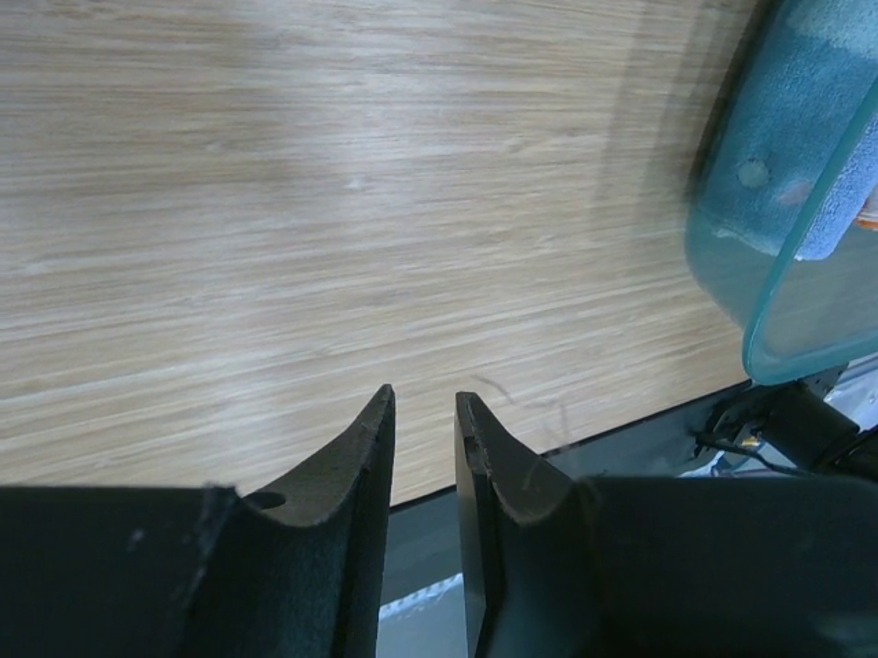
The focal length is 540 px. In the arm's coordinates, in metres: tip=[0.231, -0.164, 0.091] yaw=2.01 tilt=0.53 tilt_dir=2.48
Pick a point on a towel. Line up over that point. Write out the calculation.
Towel: at (812, 74)
Spot straight below the gripper: (330, 266)
Error right in the picture: about 0.194 m
Error up in the picture: about 0.059 m
Picture right, in the arm's axes = (cos(yaw), sin(yaw)) = (cos(2.01), sin(2.01)) = (-0.425, 0.905)
Picture up, in the arm's axes = (-sin(yaw), cos(yaw)) = (-0.905, -0.425)
Move = error right * picture right + error up * picture up = 0.194 * (-0.425, 0.905) + 0.059 * (-0.905, -0.425) = (-0.136, 0.150) m
New position = tip + move = (0.231, -0.164) + (-0.136, 0.150) = (0.095, -0.014) m
Length of the move = sqrt((-0.136)^2 + 0.150^2) = 0.202 m
Lined up to begin with (within 0.02 m)? 0.202 >= 0.02, so no
